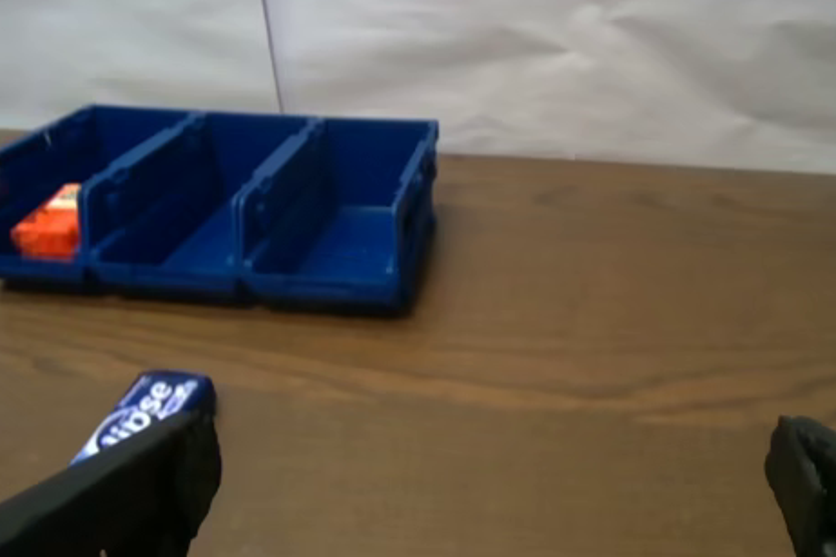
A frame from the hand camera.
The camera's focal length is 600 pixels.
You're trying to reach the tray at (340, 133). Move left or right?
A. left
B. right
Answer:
A. left
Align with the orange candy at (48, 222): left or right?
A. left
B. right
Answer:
A. left
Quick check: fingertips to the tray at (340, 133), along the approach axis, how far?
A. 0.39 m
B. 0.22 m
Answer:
A. 0.39 m
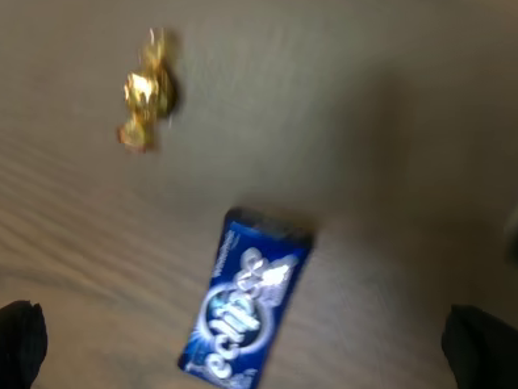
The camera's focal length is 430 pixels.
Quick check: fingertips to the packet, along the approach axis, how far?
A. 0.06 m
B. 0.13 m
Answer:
A. 0.06 m
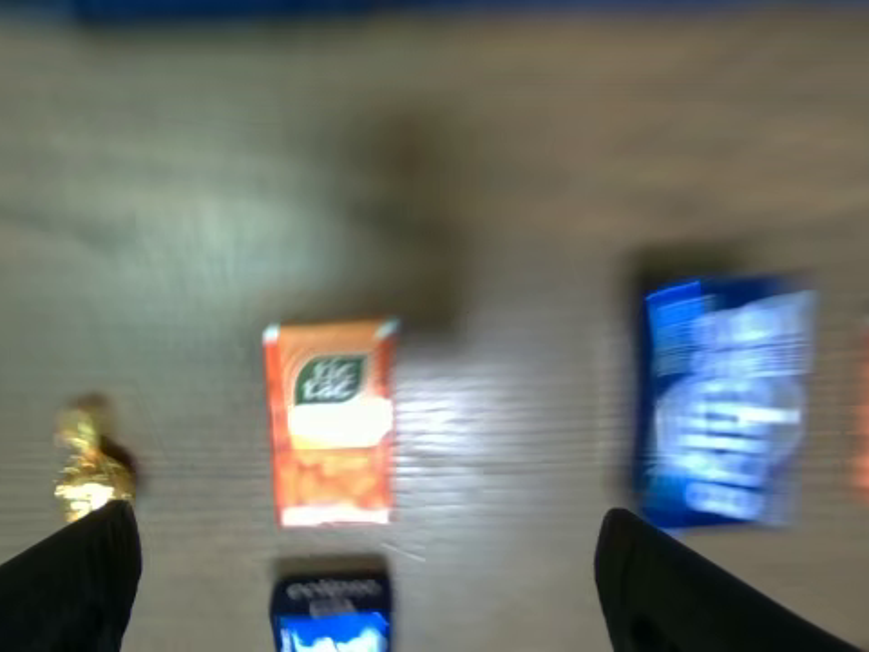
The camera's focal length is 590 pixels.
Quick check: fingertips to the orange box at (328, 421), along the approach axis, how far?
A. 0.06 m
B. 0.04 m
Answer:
A. 0.06 m
